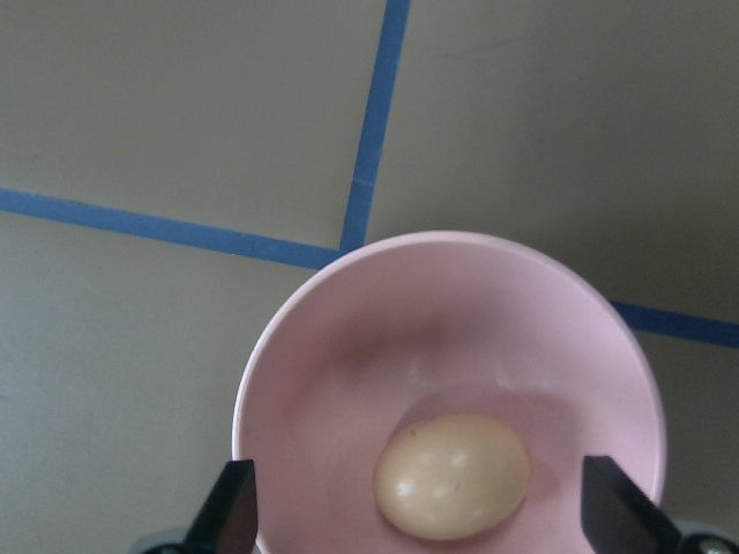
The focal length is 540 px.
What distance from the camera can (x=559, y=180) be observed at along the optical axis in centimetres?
22.0

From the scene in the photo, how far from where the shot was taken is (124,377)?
23.0cm

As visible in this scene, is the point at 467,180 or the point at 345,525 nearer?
the point at 345,525

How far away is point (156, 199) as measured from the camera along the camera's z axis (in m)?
0.229

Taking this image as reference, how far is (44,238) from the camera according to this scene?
0.232m

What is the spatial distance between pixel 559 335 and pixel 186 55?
0.622 feet

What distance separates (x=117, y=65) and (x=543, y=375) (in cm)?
21.9

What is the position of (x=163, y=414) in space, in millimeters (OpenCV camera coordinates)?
(-89, 58, 229)

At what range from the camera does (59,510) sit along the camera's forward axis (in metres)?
0.232

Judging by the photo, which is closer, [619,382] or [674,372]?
[619,382]

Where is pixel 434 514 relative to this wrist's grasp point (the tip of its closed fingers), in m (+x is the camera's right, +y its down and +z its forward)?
(0.009, 0.025, 0.027)

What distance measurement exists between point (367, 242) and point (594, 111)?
0.352 feet

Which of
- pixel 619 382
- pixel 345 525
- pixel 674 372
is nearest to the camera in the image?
pixel 619 382

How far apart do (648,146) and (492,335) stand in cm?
10.1

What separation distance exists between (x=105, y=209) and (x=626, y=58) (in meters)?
0.227

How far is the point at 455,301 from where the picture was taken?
199 mm

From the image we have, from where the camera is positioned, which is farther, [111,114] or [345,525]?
[111,114]

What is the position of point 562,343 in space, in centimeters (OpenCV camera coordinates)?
(6.7, 2.3, 18.9)

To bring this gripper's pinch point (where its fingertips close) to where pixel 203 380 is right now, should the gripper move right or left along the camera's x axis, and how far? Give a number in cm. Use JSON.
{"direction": "left", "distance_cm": 8.4}

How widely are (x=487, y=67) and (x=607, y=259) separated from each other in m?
0.093

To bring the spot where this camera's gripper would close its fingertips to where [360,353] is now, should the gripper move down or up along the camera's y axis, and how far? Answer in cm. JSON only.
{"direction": "up", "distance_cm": 2.8}

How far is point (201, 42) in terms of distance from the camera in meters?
0.228

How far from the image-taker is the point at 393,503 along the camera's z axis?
0.640 feet

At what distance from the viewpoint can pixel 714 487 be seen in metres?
0.218

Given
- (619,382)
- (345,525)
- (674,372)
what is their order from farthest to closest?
(674,372), (345,525), (619,382)

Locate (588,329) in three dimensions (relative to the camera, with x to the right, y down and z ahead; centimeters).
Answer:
(7.1, 1.7, 17.7)

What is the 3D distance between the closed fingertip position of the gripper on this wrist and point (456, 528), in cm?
4.4
